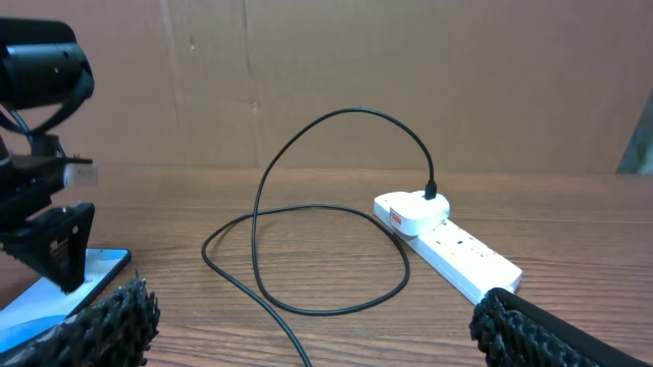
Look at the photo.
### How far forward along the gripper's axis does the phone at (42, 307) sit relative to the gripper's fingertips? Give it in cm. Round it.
17 cm forward.

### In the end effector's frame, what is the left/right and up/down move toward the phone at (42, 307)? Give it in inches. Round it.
Move the gripper 11 in to the left and 7 in down.

